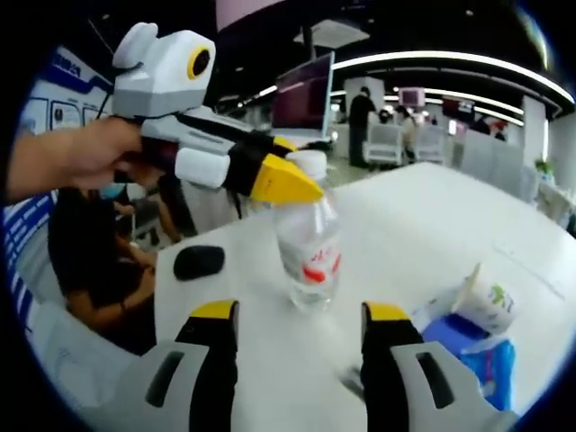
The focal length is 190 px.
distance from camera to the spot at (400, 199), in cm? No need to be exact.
45cm
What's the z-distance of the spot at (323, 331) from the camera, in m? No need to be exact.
0.18m
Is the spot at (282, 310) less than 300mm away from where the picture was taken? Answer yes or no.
yes
